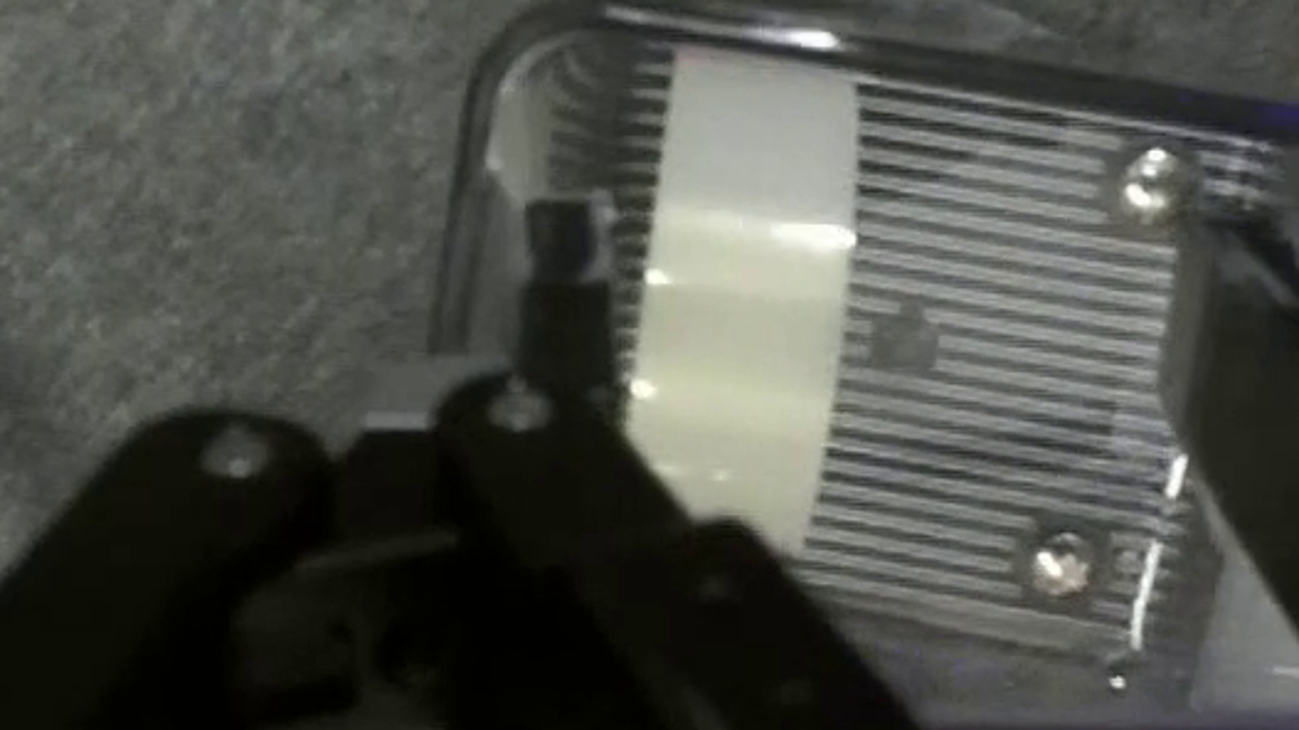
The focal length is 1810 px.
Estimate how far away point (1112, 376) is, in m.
0.218
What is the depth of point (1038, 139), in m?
0.212
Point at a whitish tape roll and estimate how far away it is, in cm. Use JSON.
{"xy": [753, 225], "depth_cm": 20.3}
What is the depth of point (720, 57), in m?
0.207
